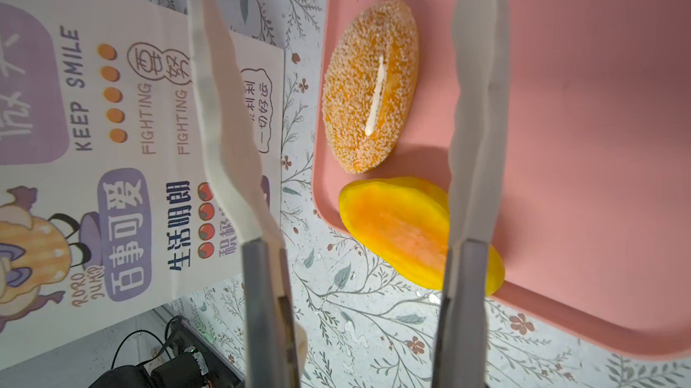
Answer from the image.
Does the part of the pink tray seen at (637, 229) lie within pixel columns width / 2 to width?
yes
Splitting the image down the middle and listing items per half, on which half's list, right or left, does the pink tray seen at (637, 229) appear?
right
